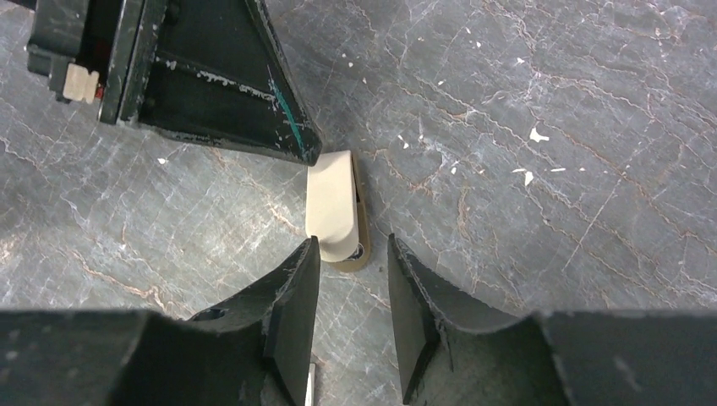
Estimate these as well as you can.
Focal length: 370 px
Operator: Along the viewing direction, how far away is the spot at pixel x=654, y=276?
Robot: Approx. 19.8 centimeters.
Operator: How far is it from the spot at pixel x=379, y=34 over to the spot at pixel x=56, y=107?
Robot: Approx. 21.5 centimeters.
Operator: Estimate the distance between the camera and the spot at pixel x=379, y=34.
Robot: Approx. 22.3 centimeters.
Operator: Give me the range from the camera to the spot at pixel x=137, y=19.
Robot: Approx. 10.5 centimeters.
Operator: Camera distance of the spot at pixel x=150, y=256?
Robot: Approx. 22.3 centimeters.
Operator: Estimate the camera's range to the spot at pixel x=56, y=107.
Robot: Approx. 23.8 centimeters.
